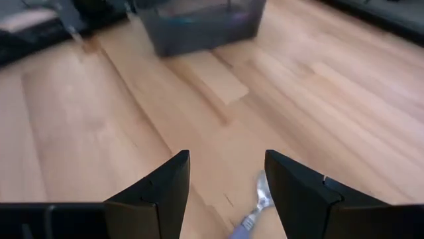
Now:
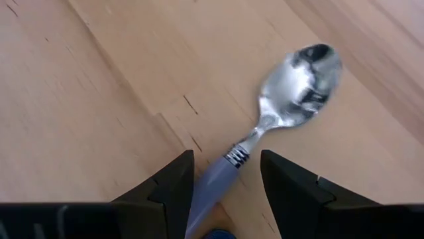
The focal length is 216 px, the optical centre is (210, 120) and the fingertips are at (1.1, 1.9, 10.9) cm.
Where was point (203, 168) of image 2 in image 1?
[230, 233]
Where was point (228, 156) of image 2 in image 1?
[243, 224]
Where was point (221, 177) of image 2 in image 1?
[240, 237]
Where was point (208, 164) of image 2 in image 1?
[233, 230]
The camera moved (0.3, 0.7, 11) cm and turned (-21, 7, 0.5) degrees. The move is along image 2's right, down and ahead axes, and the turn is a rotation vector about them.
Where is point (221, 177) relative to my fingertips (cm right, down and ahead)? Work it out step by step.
In image 1: (240, 237)
Lens distortion: too large to triangulate
Depth ≈ 10.8 cm
Right of the camera = (x - centre x) × depth / focal length = (221 - 210) × 10.8 / 216 = 0.6 cm
Down from the camera = (y - centre y) × depth / focal length = (177 - 120) × 10.8 / 216 = 2.9 cm
From the fingertips = (right, down, depth) - fingertips = (0.6, 2.9, 10.8) - (1.1, 1.9, 10.9) = (-0.5, 1.0, -0.1) cm
Between the fingers? yes
